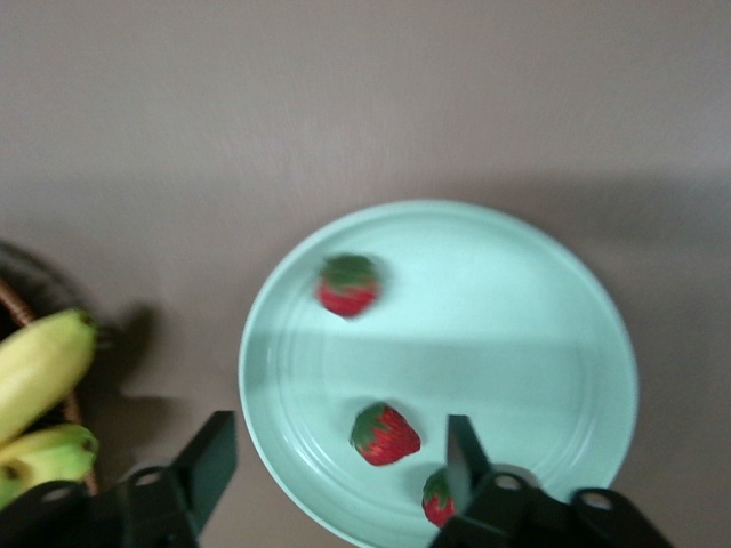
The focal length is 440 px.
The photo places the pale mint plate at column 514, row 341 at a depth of 230 millimetres.
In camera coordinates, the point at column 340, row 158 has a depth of 230 millimetres.
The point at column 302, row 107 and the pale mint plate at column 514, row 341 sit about 164 millimetres from each other.
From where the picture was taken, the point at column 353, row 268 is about 223 millimetres away.
